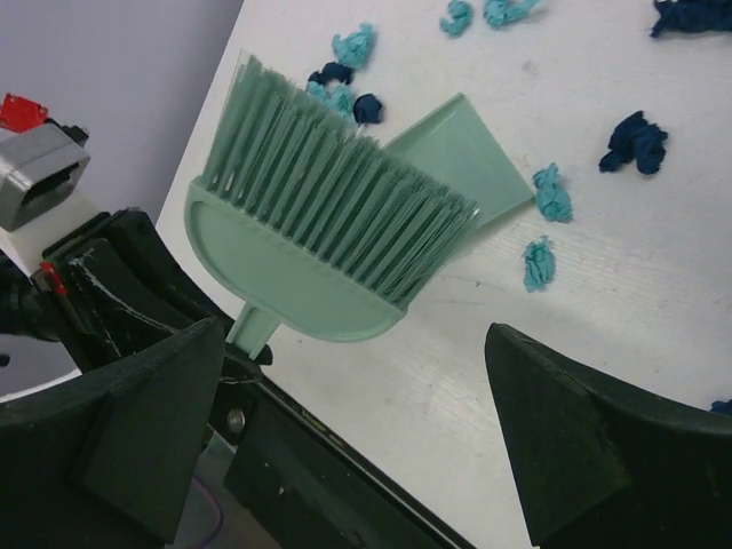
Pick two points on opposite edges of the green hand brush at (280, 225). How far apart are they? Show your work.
Actual span ≈ 11.4 cm
Endpoints: (202, 174), (406, 309)
Span in the image = √((406 - 202)² + (309 - 174)²) = 245 px
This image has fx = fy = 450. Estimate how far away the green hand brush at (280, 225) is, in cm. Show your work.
Depth = focal length × actual span / span in the image = 450 × 11.4 / 245 = 20.9 cm
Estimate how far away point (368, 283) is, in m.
0.212
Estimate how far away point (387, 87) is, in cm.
53.3
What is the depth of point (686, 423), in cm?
6.6
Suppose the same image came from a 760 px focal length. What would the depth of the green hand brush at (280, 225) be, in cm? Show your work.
Depth = focal length × actual span / span in the image = 760 × 11.4 / 245 = 35.4 cm
